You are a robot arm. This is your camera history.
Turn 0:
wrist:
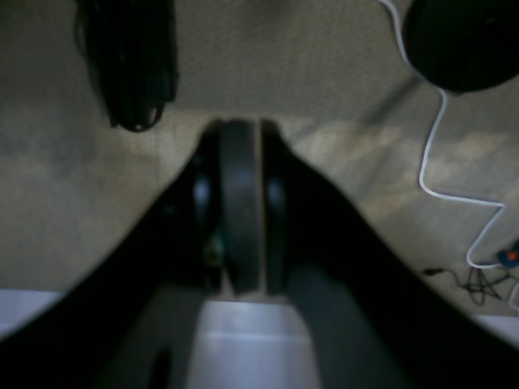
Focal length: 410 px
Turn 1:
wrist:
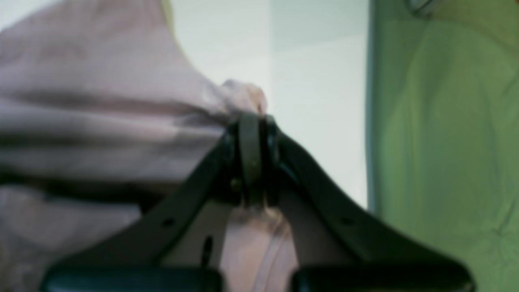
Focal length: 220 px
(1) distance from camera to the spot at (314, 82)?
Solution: around 21.2 cm
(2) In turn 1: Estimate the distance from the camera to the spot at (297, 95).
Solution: around 20.5 cm
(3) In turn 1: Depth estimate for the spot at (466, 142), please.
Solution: around 22.6 cm
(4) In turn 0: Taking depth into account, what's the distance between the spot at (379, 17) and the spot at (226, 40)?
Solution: around 11.6 cm
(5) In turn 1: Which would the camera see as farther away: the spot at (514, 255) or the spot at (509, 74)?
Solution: the spot at (509, 74)
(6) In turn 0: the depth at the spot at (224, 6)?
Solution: around 29.4 cm
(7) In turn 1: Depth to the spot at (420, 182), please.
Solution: around 20.4 cm
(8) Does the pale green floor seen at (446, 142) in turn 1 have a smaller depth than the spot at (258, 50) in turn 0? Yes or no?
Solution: yes
